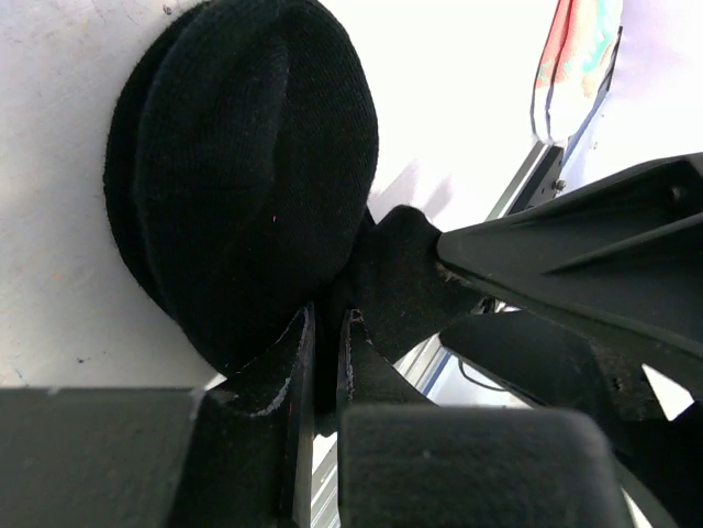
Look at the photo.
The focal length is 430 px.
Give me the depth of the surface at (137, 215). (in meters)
0.091 meters
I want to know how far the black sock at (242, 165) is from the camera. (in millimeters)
100 millimeters
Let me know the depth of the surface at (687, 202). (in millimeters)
127 millimeters
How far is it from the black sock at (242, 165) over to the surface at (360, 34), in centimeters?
7.0 centimeters
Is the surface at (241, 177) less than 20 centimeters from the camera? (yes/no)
yes
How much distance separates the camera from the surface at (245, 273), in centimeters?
12.1 centimeters
